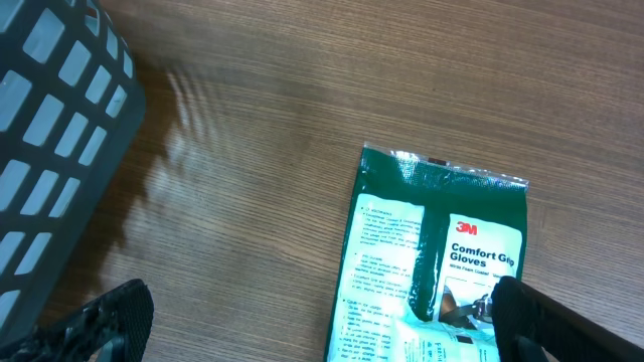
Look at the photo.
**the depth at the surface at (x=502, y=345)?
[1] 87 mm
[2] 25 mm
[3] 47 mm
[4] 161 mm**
[1] 87 mm

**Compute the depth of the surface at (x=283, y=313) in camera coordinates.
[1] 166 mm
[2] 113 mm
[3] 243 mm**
[3] 243 mm

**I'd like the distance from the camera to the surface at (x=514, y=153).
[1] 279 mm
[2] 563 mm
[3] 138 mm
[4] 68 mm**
[1] 279 mm

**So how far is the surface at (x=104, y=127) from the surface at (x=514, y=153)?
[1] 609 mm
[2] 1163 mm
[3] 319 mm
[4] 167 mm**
[3] 319 mm

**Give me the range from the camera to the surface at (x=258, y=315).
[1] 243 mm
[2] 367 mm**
[1] 243 mm

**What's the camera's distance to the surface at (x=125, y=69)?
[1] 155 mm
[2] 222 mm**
[2] 222 mm

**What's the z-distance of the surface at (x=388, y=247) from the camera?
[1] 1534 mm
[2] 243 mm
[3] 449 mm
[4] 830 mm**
[2] 243 mm

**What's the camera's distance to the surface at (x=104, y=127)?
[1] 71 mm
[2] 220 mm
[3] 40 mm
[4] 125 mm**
[2] 220 mm

